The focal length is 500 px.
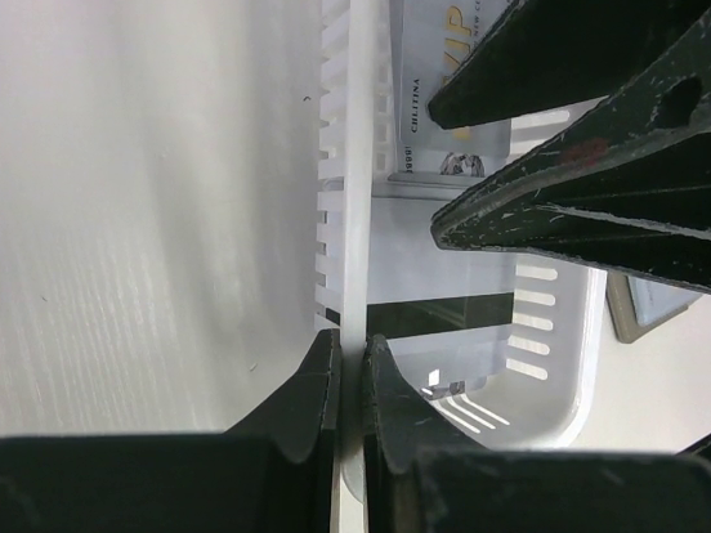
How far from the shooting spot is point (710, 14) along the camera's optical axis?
83mm

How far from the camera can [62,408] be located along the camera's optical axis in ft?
0.512

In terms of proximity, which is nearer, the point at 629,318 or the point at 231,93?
the point at 231,93

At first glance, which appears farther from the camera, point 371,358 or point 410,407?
point 371,358

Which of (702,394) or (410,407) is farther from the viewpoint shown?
(702,394)

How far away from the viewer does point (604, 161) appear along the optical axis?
10.6cm

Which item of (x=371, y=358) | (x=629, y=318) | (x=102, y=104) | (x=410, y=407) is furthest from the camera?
(x=629, y=318)

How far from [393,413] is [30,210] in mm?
135

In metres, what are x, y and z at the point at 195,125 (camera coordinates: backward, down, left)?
(-0.178, -0.050, 0.057)

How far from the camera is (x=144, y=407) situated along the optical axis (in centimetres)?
16.7

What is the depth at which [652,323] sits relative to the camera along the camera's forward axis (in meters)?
0.283

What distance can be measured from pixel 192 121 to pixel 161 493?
0.547 ft

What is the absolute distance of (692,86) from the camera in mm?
87

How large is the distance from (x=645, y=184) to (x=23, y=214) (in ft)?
0.572

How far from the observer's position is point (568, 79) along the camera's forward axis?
0.513ft

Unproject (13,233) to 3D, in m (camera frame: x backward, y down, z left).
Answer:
(-0.152, -0.010, 0.105)

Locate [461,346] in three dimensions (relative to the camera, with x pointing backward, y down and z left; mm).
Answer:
(-189, 30, -40)

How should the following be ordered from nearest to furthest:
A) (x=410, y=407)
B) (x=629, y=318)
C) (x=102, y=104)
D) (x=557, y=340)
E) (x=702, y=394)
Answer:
1. (x=410, y=407)
2. (x=102, y=104)
3. (x=557, y=340)
4. (x=629, y=318)
5. (x=702, y=394)

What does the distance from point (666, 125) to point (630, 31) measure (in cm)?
6.5

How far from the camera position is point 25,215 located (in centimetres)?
15.4

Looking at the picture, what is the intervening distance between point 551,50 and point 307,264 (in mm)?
108

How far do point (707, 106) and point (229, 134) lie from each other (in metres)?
0.145

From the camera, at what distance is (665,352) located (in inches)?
11.60
